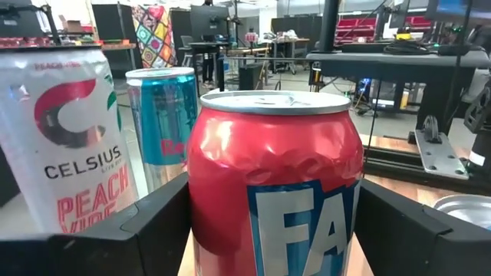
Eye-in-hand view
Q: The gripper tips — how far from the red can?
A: Around 44 millimeters
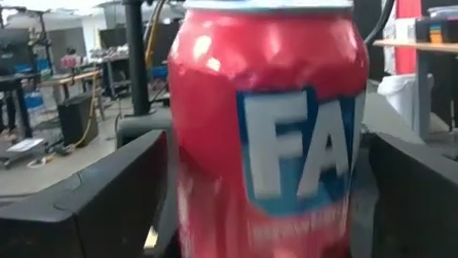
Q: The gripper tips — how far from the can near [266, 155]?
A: Around 27 millimeters
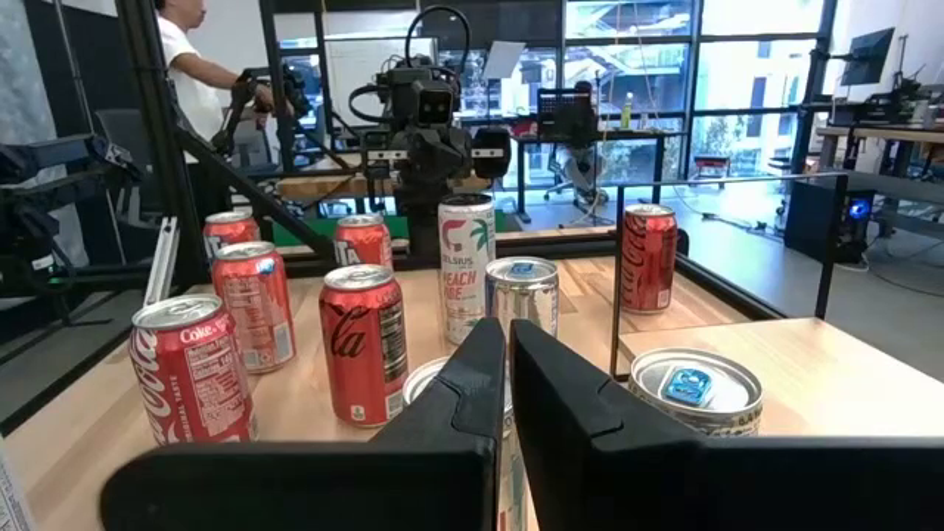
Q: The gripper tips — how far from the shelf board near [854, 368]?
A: Around 386 millimeters
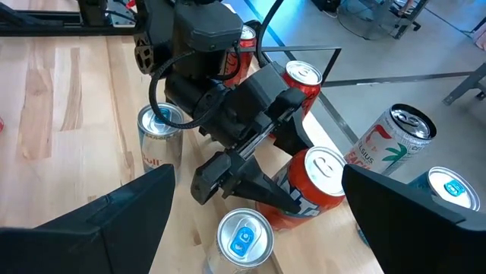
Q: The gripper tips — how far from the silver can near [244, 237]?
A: Around 132 millimeters
